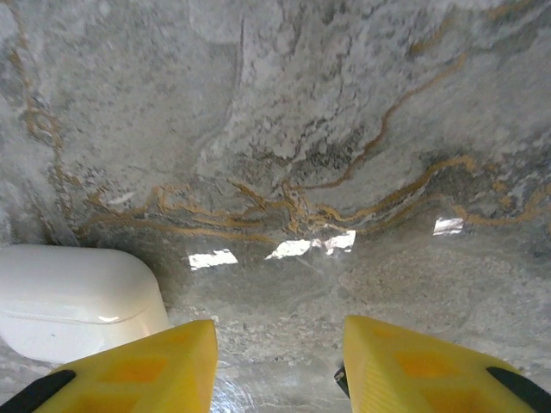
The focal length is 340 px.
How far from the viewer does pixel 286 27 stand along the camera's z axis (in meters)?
0.070

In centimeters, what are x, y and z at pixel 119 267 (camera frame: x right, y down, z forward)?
(-4.5, 1.7, 9.6)

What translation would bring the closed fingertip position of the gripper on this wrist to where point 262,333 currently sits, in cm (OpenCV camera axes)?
(-0.6, 0.8, 2.2)

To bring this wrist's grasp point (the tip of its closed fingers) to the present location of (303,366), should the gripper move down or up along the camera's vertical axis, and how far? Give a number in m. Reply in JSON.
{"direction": "down", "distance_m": 0.022}

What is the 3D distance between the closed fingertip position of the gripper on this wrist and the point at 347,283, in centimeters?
2.4

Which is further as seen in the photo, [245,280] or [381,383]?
[245,280]

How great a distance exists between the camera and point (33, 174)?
0.330ft

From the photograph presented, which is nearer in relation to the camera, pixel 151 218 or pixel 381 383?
pixel 381 383

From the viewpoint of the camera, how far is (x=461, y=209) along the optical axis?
8.1cm

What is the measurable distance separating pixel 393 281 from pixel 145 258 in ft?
0.253

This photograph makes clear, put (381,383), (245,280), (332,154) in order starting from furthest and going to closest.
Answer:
(245,280) → (332,154) → (381,383)

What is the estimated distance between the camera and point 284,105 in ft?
0.254

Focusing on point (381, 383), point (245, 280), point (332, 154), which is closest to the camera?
point (381, 383)

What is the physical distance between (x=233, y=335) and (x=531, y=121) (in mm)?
106

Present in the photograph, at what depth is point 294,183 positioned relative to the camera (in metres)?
0.086

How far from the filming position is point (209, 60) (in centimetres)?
7.6

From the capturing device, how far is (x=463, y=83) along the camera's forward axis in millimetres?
69

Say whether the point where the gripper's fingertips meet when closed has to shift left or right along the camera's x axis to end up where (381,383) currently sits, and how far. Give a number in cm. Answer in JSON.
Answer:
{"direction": "right", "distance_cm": 1.8}

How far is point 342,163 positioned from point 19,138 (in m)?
0.091

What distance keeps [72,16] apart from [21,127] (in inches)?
1.45

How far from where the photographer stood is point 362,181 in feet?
0.272

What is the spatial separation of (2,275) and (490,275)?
13.8 cm

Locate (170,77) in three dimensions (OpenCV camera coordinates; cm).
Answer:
(-2.5, -3.1, 7.9)

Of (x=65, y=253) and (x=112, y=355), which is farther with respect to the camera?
(x=65, y=253)

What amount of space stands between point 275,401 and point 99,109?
122mm

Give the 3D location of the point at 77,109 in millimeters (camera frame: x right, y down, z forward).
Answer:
(-53, -26, 88)

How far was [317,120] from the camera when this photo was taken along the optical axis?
0.078 m
